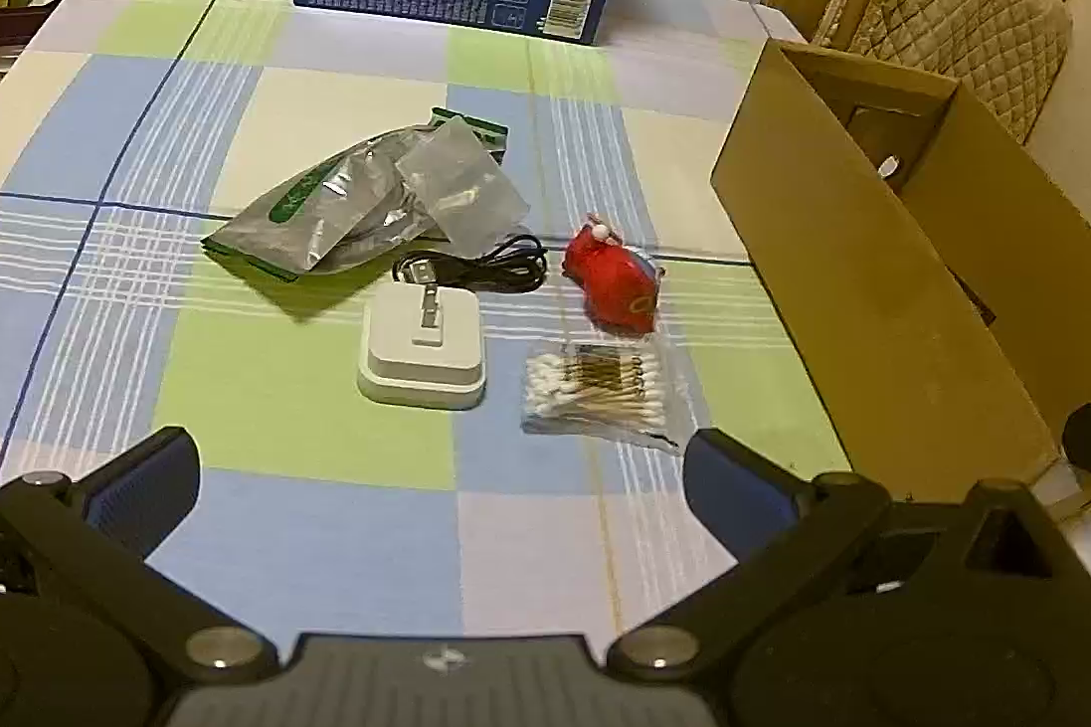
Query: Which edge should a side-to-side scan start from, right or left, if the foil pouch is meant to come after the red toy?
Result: right
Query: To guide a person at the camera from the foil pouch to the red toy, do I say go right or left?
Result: right
